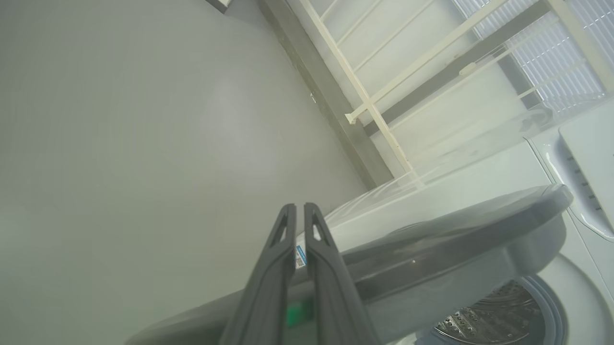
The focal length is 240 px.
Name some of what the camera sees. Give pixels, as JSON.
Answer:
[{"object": "white railing", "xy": [374, 110]}]

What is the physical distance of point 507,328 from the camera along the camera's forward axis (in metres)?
0.457

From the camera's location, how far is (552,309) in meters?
0.412

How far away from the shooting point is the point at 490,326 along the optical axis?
476 millimetres

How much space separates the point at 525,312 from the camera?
0.436 meters

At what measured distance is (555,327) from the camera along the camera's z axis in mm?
414

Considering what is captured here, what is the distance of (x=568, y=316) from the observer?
1.310 feet

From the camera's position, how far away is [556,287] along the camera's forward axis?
400mm
